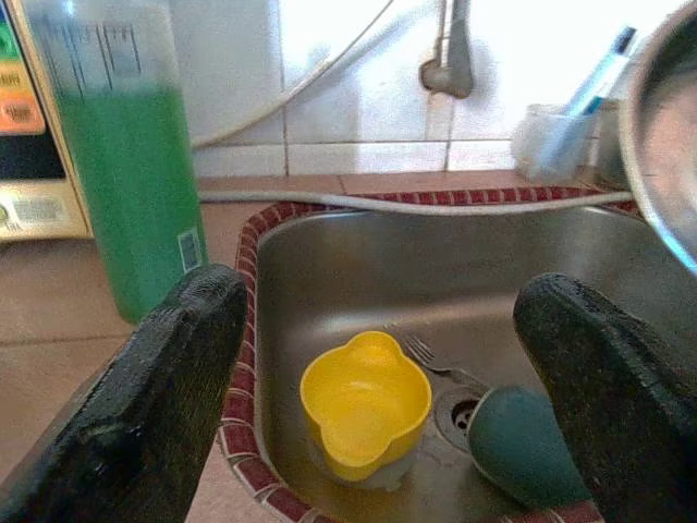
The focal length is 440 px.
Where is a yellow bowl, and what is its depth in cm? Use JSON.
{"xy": [364, 392], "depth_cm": 36.3}
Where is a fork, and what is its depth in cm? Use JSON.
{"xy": [417, 348], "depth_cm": 47.4}
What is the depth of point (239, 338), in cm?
9.6
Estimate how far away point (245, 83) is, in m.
0.437
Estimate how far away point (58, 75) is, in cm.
19.2
